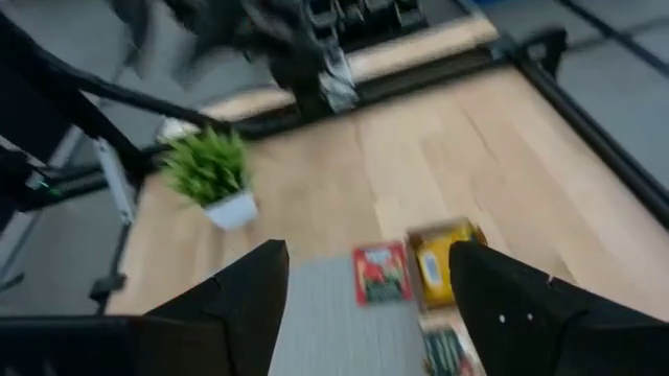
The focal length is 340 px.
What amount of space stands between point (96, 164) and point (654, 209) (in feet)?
3.052

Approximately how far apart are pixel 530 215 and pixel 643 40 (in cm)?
204.7

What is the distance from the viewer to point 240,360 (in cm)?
6.6

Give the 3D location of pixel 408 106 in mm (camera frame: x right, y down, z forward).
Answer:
(127, -151, 603)

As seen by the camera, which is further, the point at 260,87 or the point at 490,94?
the point at 260,87

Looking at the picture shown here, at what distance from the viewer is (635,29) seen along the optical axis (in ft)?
5.911

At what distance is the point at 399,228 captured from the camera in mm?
457

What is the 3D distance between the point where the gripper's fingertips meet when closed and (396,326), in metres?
0.309

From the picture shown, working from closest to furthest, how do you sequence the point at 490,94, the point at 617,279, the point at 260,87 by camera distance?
the point at 617,279
the point at 490,94
the point at 260,87

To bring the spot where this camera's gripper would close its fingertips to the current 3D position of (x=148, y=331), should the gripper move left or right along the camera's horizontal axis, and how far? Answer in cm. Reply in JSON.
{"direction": "left", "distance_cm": 3.2}

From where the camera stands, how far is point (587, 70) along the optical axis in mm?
1702

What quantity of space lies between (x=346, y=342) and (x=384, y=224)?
16.1 cm

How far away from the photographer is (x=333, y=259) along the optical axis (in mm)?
454

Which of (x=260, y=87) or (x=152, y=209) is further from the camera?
(x=260, y=87)

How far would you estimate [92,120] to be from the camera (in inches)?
22.40

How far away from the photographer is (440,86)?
612mm

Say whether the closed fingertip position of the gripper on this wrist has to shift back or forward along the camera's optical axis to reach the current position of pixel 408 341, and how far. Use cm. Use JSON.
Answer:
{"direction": "forward", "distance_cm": 25.9}

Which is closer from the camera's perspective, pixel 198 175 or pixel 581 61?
pixel 198 175

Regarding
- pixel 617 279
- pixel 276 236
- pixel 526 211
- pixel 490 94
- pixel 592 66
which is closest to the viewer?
pixel 617 279

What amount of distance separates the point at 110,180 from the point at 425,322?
59.0 centimetres

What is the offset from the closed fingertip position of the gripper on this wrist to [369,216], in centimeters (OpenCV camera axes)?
(3.6, 1.8, 37.2)

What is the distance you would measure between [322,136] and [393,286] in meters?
0.312

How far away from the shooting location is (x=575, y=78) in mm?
1689

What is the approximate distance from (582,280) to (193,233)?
531mm

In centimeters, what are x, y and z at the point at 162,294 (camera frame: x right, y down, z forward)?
(-25.4, 15.0, 49.0)

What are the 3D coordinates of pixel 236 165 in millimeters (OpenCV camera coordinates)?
(-135, -34, 457)

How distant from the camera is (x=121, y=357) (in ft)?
0.118
